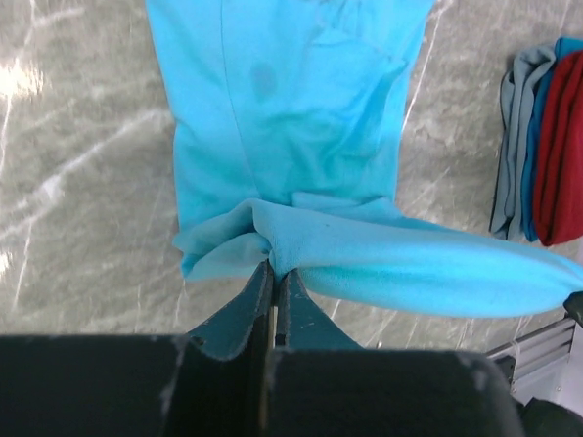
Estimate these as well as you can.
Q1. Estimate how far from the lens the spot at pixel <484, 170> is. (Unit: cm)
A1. The camera sees the spot at pixel <484, 170> at a depth of 44.6 centimetres.

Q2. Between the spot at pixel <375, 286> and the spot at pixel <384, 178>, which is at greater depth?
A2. Of the two, the spot at pixel <375, 286> and the spot at pixel <384, 178>, the farther is the spot at pixel <384, 178>.

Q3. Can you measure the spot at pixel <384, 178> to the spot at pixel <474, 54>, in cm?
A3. As the crow flies, the spot at pixel <384, 178> to the spot at pixel <474, 54> is 17.6 centimetres.

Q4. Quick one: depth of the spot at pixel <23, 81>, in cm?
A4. The z-distance from the camera to the spot at pixel <23, 81> is 22.1 centimetres.

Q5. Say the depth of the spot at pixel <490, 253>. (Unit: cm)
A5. Relative to the camera, the spot at pixel <490, 253> sits at a depth of 19.5 centimetres.

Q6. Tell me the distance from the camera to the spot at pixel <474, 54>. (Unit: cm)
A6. As far as I can tell, the spot at pixel <474, 54> is 39.8 centimetres from the camera.

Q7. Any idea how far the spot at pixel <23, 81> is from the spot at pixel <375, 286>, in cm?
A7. The distance from the spot at pixel <23, 81> to the spot at pixel <375, 286> is 22.6 centimetres.

